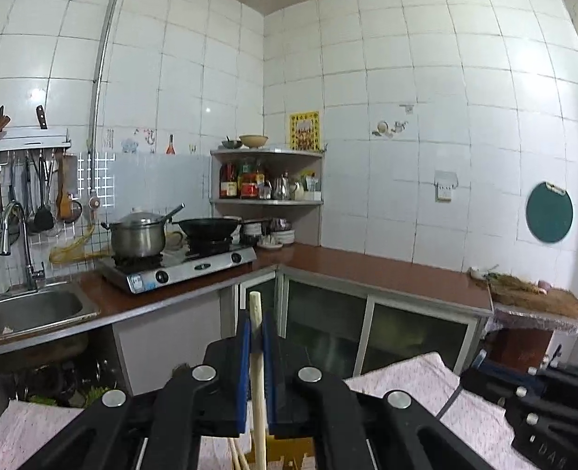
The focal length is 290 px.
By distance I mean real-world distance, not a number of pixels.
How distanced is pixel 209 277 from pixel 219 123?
112.2 cm

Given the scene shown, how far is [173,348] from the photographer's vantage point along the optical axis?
1085 millimetres

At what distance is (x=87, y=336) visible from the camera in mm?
830

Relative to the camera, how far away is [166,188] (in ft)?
5.098

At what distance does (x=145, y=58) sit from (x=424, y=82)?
5.448ft

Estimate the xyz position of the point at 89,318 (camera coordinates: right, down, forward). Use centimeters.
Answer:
(-63.4, 26.6, 73.4)

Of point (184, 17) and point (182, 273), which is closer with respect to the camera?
point (182, 273)

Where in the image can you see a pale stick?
[259, 417]

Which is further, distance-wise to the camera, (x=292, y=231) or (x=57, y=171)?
(x=292, y=231)

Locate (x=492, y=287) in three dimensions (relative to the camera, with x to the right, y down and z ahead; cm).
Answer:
(102.7, 24.3, 115.7)

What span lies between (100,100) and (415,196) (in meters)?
1.835

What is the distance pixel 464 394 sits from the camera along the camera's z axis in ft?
1.656

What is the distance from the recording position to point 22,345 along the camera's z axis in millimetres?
512

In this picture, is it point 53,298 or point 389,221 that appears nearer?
point 53,298

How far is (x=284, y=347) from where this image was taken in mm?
94

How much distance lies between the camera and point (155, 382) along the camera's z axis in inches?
39.06

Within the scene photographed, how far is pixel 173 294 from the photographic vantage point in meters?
1.020

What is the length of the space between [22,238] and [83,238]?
336 mm
